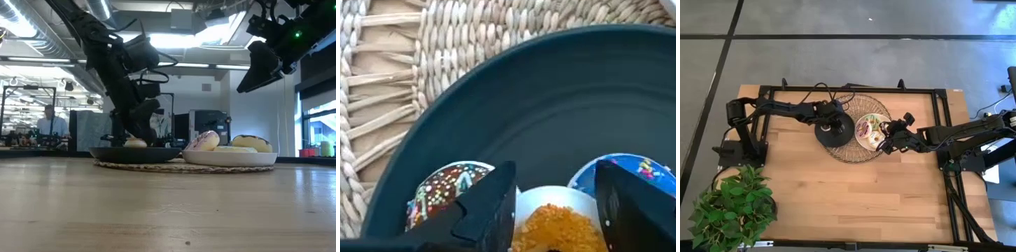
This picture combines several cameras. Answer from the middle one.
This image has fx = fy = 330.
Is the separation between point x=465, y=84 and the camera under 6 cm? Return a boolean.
false
